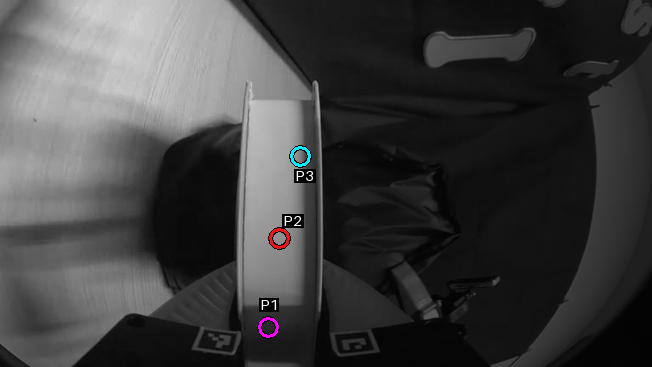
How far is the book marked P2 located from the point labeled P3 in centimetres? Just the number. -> 3.6
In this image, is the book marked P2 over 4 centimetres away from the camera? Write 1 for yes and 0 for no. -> 1
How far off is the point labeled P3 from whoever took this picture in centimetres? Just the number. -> 10.3
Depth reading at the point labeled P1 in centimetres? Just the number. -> 9.0
